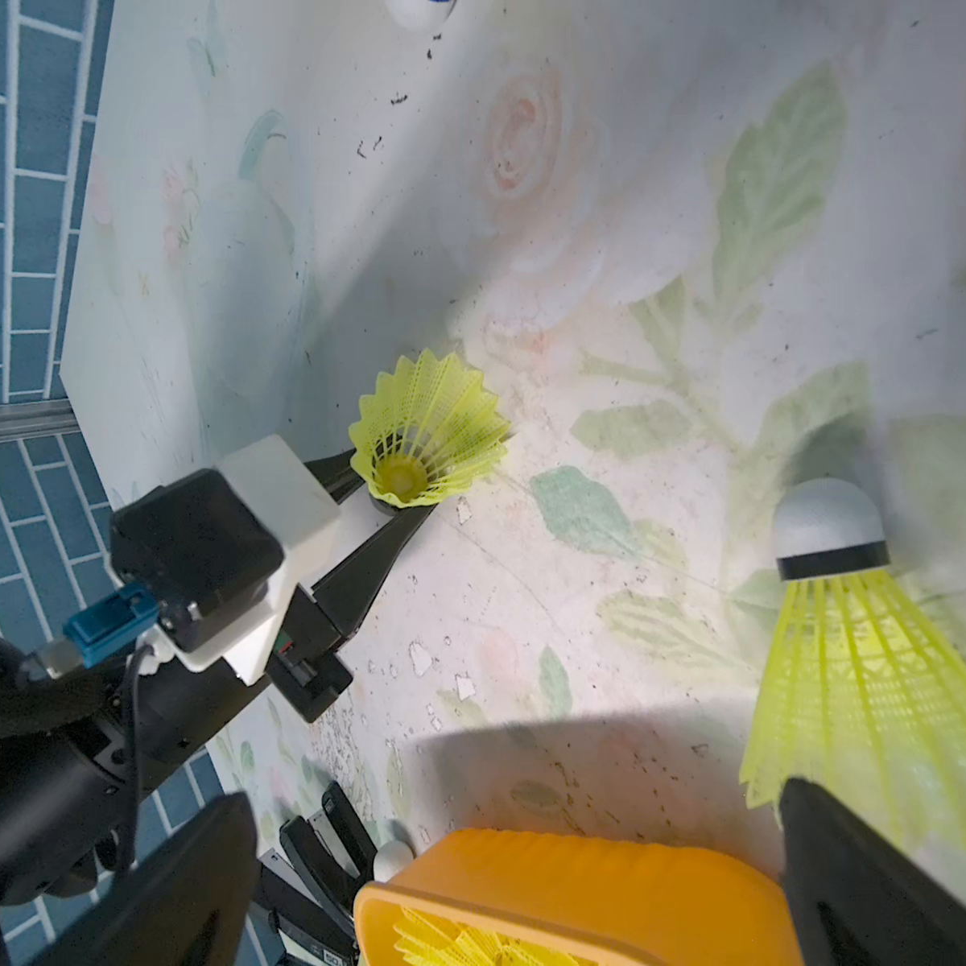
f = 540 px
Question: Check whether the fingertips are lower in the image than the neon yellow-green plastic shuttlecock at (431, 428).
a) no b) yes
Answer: b

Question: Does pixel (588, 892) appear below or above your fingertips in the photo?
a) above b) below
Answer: b

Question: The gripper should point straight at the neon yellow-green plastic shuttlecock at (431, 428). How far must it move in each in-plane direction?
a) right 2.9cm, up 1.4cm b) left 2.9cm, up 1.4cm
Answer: b

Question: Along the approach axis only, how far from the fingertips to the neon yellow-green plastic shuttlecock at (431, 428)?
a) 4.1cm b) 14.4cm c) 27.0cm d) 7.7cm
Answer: b

